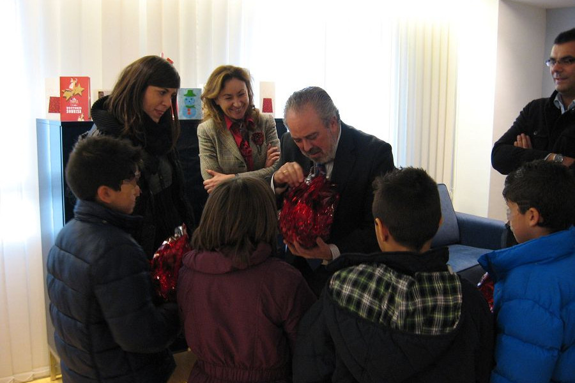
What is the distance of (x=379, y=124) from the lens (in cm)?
494

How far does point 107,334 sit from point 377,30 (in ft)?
12.9

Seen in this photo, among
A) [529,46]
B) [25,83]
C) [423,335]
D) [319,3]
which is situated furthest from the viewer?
[529,46]

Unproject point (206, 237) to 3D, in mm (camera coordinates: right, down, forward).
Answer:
(-231, 131, 1480)

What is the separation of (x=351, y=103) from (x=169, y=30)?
6.01ft

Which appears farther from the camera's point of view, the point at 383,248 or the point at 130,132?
the point at 130,132

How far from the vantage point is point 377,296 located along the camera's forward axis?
126cm

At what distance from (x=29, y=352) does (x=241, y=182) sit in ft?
8.19

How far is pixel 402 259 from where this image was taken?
129 cm

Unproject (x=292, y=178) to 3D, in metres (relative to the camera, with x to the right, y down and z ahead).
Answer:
(0.02, -0.05, 1.83)

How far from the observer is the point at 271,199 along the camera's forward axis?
1.52 m

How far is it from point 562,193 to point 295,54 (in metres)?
2.98

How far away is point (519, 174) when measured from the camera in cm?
162

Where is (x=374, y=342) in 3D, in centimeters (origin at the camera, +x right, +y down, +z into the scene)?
(20, 36, 124)

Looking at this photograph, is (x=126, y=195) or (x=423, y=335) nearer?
(x=423, y=335)

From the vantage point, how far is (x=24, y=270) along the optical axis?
10.4 feet

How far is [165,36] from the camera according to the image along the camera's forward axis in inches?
138

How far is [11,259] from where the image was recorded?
10.2 feet

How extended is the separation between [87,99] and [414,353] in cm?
232

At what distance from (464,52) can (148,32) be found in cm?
327

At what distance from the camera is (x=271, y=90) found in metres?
3.63

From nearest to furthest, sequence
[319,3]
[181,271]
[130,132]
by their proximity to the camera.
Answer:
[181,271]
[130,132]
[319,3]

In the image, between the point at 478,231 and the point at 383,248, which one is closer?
the point at 383,248
